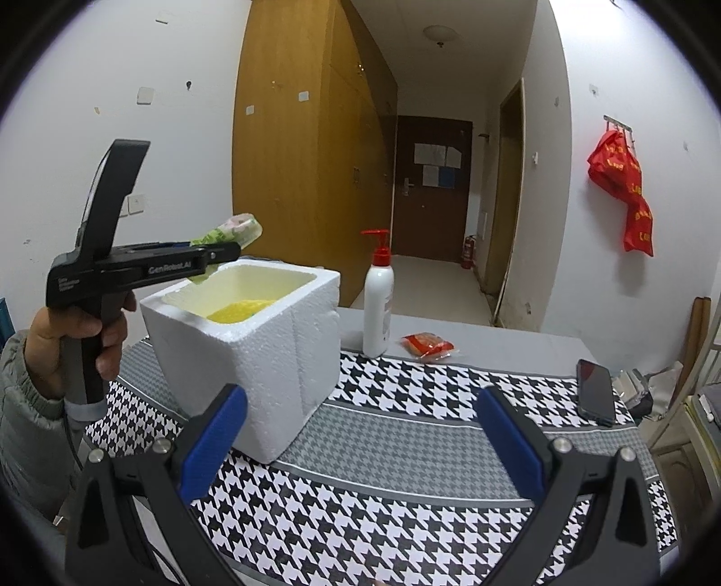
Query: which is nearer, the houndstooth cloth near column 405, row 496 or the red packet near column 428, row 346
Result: houndstooth cloth
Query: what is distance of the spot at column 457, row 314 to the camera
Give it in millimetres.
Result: 2308
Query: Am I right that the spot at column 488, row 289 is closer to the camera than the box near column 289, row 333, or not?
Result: No
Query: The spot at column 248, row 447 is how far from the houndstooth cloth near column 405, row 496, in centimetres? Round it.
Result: 16
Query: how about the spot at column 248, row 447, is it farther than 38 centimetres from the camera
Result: No
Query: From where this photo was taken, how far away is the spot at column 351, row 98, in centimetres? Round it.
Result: 153
